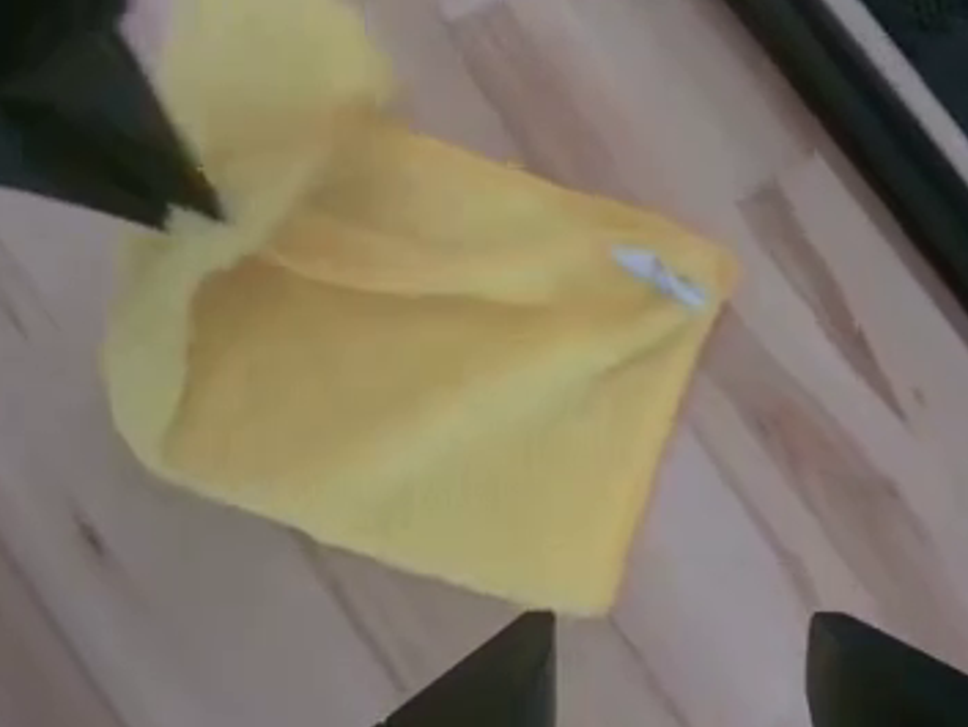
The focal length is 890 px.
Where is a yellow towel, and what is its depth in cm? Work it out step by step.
Position in the image: (404, 349)
Edges: (307, 532), (452, 150)
Apparent size = √((452 - 307)² + (532 - 150)²) = 409 px
Physical size ≈ 14.6 cm
Depth = focal length × physical size / apparent size = 890 × 14.6 / 409 = 31.8 cm
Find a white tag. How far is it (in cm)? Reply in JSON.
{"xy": [640, 261], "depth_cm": 32.3}
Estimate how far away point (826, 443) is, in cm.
32.0
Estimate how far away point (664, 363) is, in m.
0.319
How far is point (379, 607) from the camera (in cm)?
29.8
